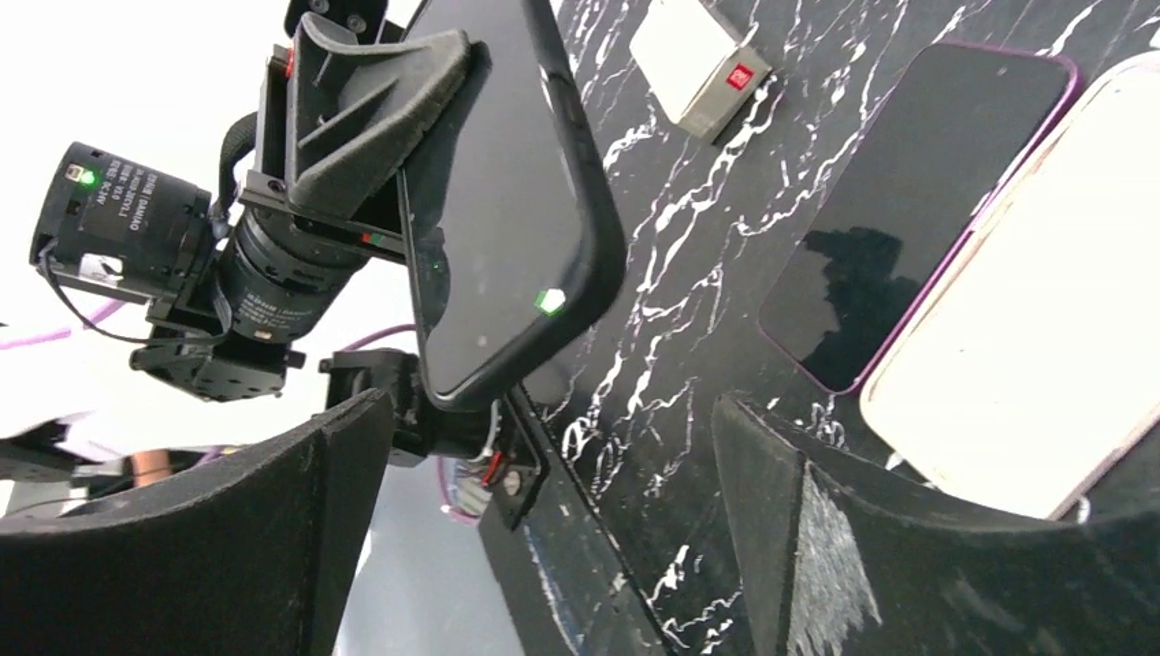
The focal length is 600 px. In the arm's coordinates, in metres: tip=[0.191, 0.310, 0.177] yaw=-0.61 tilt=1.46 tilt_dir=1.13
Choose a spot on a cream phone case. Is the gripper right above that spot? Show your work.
Cream phone case: at (1008, 399)
Going straight down, the gripper lands at: (549, 404)
Error right in the image ≈ 0.042 m
Error up in the image ≈ 0.018 m
Image right, in the arm's axes = (cos(yaw), sin(yaw)) = (cos(-0.61), sin(-0.61)) = (0.820, -0.573)
Image up, in the arm's axes = (-sin(yaw), cos(yaw)) = (0.573, 0.820)
Move = error right × image right + error up × image up = 0.042 × (0.820, -0.573) + 0.018 × (0.573, 0.820) = (0.045, -0.009) m
New position = tip + move = (0.191, 0.310) + (0.045, -0.009) = (0.236, 0.301) m
Length of the move = √(0.045² + (-0.009)²) = 0.046 m
Lined up (within 0.02 m)? 0.046 ≥ 0.02, so no
